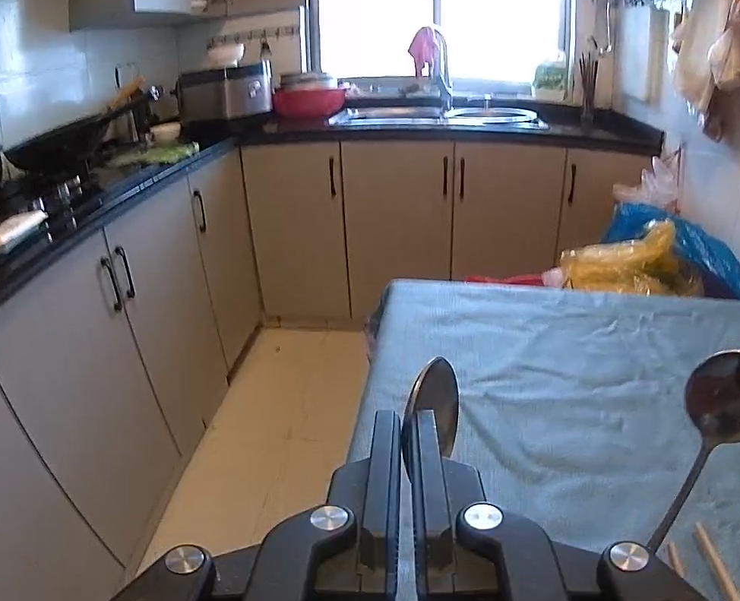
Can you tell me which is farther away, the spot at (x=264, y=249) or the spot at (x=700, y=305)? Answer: spot at (x=264, y=249)
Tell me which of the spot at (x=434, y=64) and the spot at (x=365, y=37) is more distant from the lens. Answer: spot at (x=365, y=37)
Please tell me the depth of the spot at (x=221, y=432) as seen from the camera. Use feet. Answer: 4.4
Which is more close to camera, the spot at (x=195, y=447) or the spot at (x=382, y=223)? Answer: spot at (x=195, y=447)
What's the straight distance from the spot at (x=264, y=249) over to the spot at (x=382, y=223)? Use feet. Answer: 1.5
